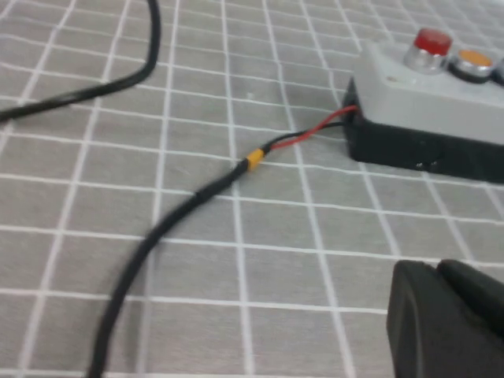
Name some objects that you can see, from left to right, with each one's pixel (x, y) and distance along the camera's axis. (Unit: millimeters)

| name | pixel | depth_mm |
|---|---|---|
| black cable | [98, 364] | 204 |
| black cable | [124, 83] | 316 |

